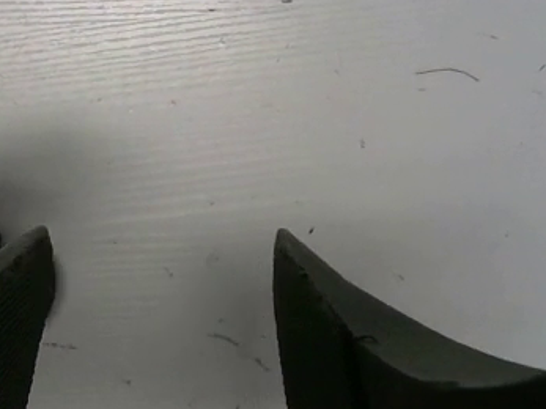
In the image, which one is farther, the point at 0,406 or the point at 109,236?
the point at 109,236

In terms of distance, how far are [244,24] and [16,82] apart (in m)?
0.11

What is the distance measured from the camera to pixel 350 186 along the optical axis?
0.29 metres

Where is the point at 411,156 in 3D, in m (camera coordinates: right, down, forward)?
(0.063, -0.023, 0.296)

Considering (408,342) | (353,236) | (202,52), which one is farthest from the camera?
(353,236)

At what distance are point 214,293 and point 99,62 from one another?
122 millimetres

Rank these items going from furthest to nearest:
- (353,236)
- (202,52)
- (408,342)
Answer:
(353,236) > (202,52) > (408,342)

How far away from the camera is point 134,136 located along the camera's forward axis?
281 millimetres

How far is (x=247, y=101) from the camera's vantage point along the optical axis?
0.932 feet

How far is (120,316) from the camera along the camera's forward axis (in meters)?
0.29

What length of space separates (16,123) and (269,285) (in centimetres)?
14.2

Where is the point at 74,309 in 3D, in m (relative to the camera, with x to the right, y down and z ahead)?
(-0.096, 0.051, 0.290)

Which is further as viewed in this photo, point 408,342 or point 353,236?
point 353,236

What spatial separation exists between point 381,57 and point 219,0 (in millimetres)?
78

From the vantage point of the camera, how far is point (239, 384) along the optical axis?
30.4 cm

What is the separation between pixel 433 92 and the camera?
292 mm

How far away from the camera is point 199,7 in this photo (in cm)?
27.5

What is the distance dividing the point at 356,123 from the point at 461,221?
68 millimetres

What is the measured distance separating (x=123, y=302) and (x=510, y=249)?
185 millimetres

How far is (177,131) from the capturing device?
0.927 ft

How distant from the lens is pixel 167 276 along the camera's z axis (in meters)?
0.29

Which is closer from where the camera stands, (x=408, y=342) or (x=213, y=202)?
(x=408, y=342)

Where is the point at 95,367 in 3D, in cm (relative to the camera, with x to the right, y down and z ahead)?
(-8.7, 8.0, 29.6)
